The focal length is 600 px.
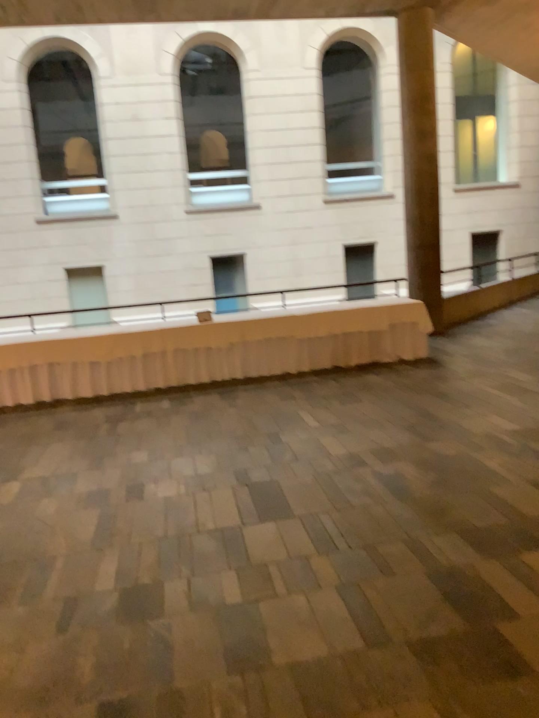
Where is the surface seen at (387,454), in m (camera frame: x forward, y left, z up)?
(4.42, -0.88, -0.77)

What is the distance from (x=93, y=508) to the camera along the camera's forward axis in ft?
12.8

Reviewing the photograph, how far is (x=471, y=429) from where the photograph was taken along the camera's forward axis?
479 cm

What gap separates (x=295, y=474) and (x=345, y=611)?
5.46 feet

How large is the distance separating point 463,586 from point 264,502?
56.0 inches

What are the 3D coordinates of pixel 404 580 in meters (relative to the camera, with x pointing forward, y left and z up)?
(2.75, -0.63, -1.06)

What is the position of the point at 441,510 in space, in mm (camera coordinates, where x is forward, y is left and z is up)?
(3430, -991, -917)

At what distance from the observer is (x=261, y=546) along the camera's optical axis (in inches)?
125

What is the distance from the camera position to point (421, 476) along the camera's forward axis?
12.9 ft

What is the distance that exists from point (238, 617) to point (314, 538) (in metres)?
0.76

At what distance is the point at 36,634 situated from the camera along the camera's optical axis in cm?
258

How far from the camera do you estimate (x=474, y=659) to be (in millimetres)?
2191

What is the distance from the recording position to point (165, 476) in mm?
4328

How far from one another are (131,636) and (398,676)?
110cm

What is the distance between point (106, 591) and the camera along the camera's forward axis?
9.44 feet

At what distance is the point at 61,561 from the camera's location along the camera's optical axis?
323cm
